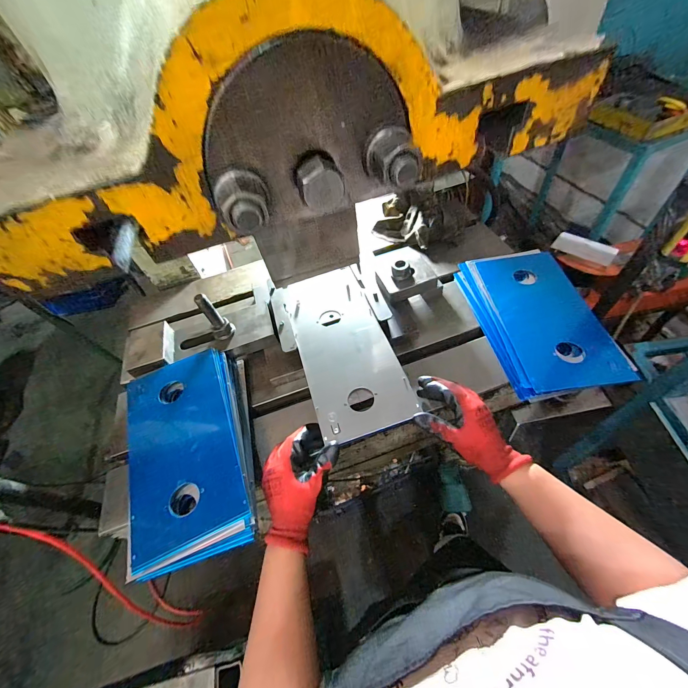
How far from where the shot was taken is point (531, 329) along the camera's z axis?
52.4 cm

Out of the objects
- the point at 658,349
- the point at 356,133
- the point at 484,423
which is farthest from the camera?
the point at 658,349

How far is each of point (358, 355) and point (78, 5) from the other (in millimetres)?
433

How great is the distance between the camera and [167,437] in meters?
0.46

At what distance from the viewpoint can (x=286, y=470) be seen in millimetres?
419

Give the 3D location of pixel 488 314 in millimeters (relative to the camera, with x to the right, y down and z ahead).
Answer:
(260, -53, 563)

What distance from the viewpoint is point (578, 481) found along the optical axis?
108.3 cm

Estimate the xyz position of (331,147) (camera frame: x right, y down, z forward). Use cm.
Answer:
(-0.9, -13.7, 22.0)

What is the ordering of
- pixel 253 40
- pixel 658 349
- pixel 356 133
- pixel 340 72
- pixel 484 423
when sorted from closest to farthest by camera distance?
pixel 253 40
pixel 340 72
pixel 356 133
pixel 484 423
pixel 658 349

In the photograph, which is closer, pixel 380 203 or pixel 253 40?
pixel 253 40

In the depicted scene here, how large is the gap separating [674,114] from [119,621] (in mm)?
2499

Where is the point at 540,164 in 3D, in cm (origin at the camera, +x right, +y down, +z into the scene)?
(122.0, -111.5, 194.1)

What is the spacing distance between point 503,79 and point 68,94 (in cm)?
29.7

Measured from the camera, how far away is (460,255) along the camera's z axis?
0.70 meters

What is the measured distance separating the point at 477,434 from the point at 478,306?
262mm

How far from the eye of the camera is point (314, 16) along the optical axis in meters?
0.17

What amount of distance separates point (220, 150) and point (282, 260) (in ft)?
0.94

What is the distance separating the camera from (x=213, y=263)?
145.4 centimetres

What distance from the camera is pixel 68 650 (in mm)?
1105

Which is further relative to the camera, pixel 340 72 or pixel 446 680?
pixel 446 680

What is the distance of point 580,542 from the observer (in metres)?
0.35

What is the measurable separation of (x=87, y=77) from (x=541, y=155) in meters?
2.42

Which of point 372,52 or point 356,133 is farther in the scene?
point 356,133
